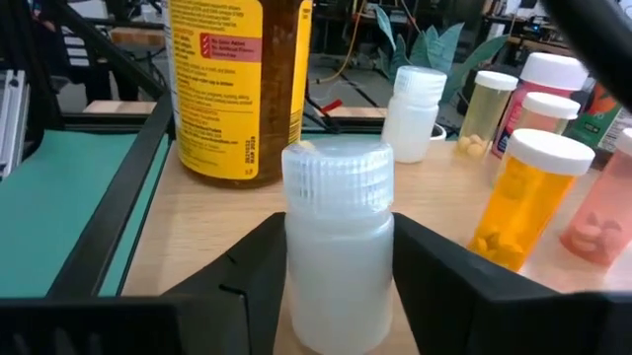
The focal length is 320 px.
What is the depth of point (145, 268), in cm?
12.0
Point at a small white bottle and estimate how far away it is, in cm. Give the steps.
Position in the image: (338, 227)
Endpoints: (287, 246), (392, 246)
Apparent size = 392 − 287 = 105 px
Real size ≈ 3.0 cm
Distance = focal length × real size / apparent size = 320 × 3.0 / 105 = 9.1 cm
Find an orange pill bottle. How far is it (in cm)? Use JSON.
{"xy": [528, 198], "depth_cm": 12.1}
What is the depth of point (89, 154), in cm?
46.1
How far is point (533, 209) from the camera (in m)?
0.122
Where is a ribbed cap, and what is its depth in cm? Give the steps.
Position in the image: (339, 179)
Endpoints: (283, 177), (392, 177)
Apparent size = 392 − 283 = 109 px
Real size ≈ 3.0 cm
Distance = focal length × real size / apparent size = 320 × 3.0 / 109 = 8.8 cm
